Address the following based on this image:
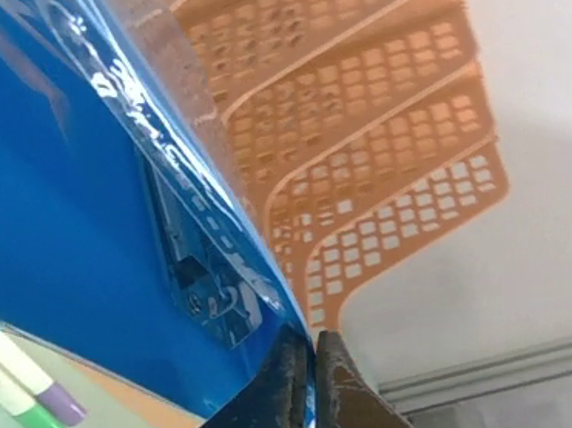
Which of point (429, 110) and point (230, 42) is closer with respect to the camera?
point (230, 42)

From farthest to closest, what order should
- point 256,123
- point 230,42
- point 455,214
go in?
1. point 455,214
2. point 256,123
3. point 230,42

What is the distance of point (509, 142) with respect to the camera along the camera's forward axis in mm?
734

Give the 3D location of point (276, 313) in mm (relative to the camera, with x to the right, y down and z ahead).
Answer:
(-2, 21, 136)

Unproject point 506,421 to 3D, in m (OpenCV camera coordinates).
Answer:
(0.227, 0.214, 0.657)

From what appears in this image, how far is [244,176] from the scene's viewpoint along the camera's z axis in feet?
1.768

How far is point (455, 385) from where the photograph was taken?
1089 mm

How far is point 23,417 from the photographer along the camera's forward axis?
31.7 centimetres

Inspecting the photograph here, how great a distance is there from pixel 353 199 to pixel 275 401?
49.5 centimetres

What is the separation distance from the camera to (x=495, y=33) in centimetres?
63.6

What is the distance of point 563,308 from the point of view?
980 mm

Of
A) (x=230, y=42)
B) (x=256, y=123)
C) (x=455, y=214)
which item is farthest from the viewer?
(x=455, y=214)

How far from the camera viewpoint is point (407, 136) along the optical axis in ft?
2.003

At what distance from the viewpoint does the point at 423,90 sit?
1.681ft

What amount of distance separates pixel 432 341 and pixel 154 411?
694mm

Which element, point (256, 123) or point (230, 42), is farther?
point (256, 123)

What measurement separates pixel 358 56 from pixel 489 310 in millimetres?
538

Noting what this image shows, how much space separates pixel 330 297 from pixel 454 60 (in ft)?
0.800

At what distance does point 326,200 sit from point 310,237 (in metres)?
0.043

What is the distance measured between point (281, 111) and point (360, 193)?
9.9cm

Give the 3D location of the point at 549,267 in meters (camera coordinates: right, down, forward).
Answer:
(0.368, 0.074, 0.902)

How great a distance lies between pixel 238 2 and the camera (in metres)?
0.552
